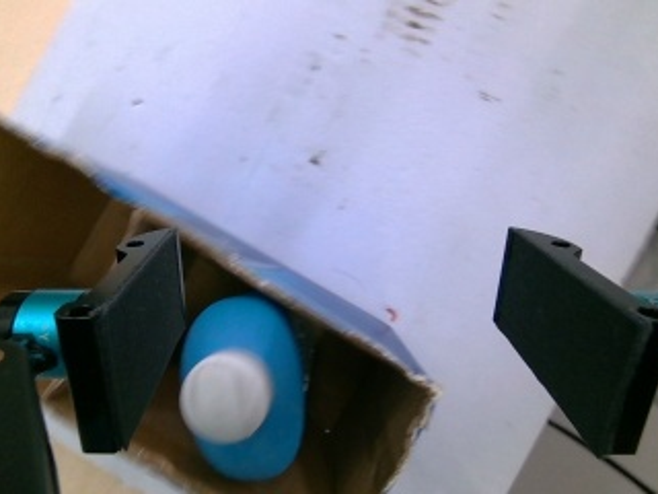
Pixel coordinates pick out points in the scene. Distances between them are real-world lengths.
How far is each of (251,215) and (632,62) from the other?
0.323 m

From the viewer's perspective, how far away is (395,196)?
14.06 inches

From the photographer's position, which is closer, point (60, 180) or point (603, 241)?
point (60, 180)

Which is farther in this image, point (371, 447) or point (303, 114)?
point (303, 114)

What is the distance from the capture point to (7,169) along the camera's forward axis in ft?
0.769

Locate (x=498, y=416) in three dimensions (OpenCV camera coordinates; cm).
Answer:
(13.1, 13.2, 35.4)

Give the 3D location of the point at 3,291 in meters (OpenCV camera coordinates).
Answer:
(-0.201, 0.027, 0.262)

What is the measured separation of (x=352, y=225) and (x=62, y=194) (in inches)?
8.27

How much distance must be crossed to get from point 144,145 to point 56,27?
140mm

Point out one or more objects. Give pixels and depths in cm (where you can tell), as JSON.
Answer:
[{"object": "bottle", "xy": [251, 402]}, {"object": "box", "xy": [21, 237], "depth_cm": 27.6}]

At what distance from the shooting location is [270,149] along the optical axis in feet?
1.170

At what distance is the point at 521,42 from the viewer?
0.362m

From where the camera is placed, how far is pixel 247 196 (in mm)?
355

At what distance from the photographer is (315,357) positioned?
34.8 cm

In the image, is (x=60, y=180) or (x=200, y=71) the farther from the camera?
(x=200, y=71)

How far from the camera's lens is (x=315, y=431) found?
13.28 inches

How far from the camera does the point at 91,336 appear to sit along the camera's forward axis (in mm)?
67

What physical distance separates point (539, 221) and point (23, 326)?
0.361 meters
